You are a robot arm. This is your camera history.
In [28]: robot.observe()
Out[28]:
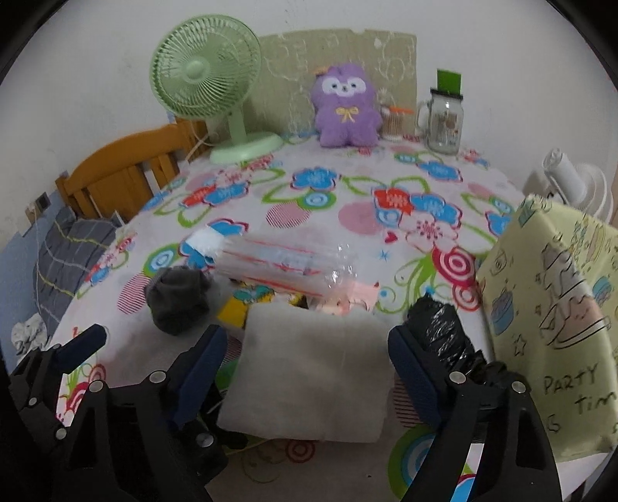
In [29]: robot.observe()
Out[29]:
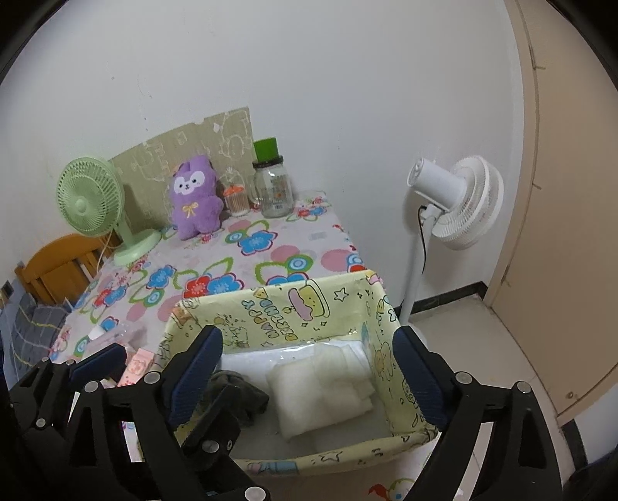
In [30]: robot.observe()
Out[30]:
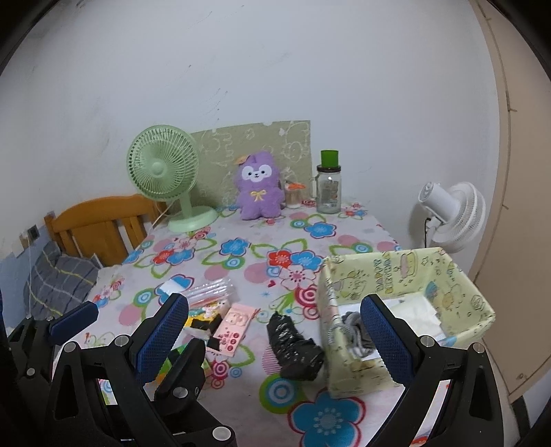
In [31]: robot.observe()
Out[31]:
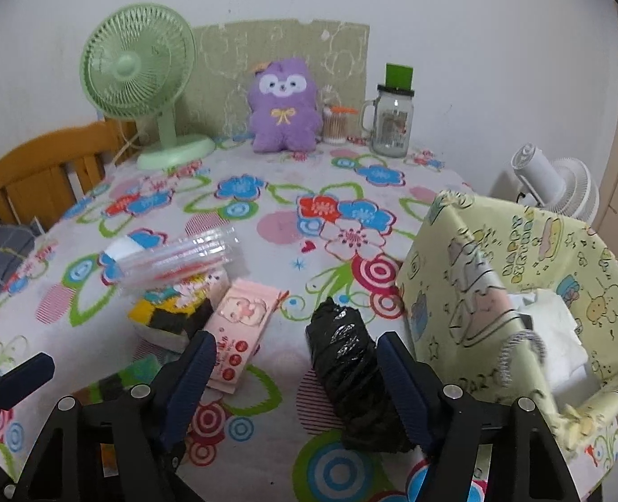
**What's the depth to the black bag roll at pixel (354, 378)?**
Its depth is about 0.140 m.

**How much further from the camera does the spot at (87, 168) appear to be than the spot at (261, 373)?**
Around 0.400 m, I think.

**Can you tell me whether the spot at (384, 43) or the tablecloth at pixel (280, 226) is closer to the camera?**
Going with the tablecloth at pixel (280, 226).

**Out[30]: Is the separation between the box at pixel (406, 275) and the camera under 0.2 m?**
No.

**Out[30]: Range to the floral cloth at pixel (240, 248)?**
Its depth is about 0.501 m.

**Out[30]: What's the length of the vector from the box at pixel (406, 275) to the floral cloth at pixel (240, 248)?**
Estimated: 0.362 m.

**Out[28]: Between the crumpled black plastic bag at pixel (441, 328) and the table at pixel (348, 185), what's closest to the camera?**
Should be the crumpled black plastic bag.

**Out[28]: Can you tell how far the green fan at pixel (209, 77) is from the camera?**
0.281 m or so.

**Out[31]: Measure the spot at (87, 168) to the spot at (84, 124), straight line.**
Estimated: 0.130 m.

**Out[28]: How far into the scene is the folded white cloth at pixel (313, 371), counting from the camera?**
It's roughly 0.106 m from the lens.

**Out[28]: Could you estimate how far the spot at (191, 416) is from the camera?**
Somewhere near 0.066 m.

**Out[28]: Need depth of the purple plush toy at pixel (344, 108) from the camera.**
About 0.394 m from the camera.

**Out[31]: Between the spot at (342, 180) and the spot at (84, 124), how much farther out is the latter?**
Around 0.105 m deeper.

